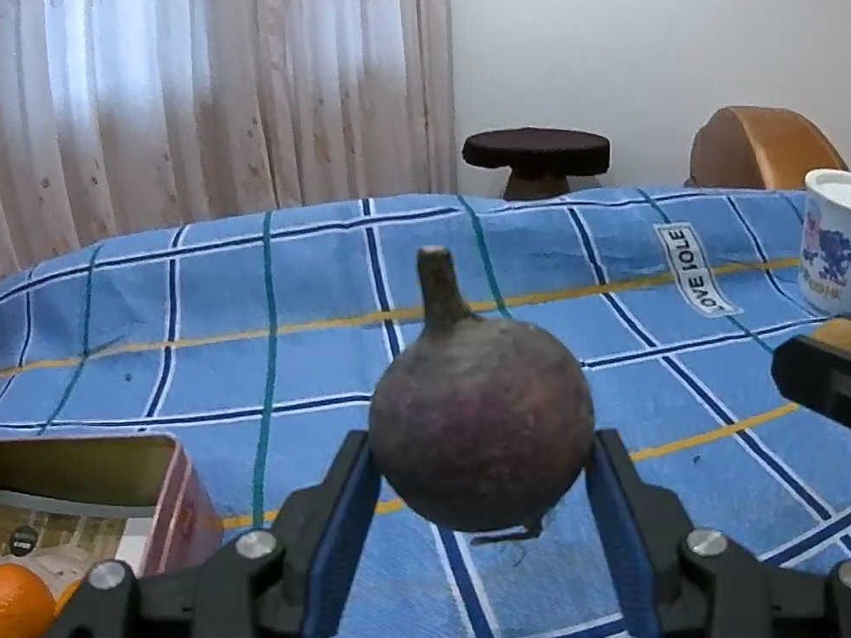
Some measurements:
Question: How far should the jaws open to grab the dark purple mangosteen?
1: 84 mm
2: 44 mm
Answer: 2

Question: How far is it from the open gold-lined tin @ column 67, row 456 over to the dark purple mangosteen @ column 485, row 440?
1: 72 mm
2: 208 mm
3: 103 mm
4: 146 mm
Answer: 2

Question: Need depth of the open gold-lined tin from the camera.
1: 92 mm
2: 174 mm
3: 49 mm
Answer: 2

